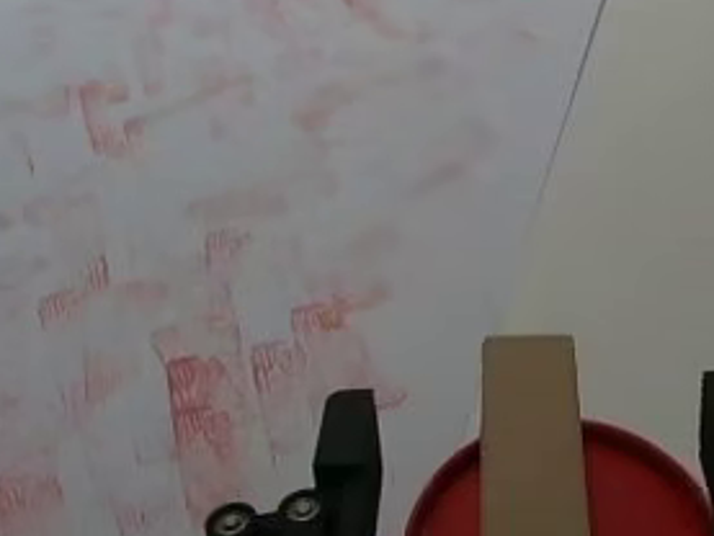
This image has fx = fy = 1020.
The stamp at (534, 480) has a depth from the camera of 16 centimeters.
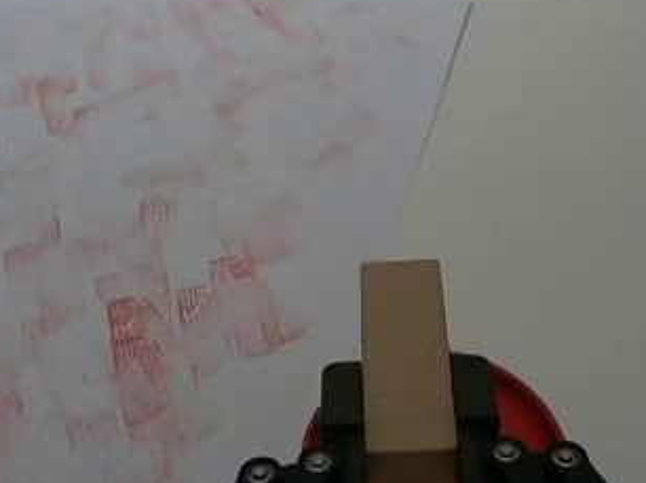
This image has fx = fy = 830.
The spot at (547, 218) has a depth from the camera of 27 centimeters.
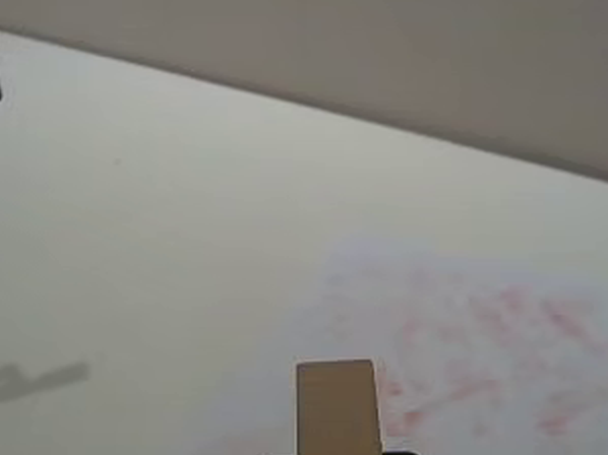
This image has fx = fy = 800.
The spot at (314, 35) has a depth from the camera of 57 centimeters.
